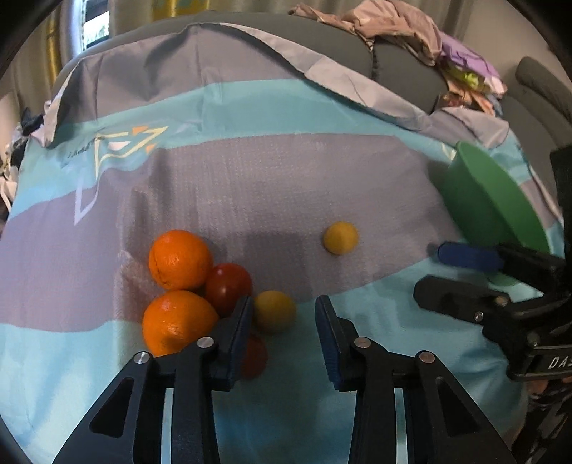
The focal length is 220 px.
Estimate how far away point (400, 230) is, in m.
0.181
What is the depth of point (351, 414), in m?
0.103
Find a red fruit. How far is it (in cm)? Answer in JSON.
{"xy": [229, 288], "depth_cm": 12.1}
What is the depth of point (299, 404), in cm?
10.8
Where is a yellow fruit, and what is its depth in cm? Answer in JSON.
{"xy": [274, 311], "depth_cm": 12.2}
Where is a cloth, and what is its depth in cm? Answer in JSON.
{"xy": [250, 186], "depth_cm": 18.9}
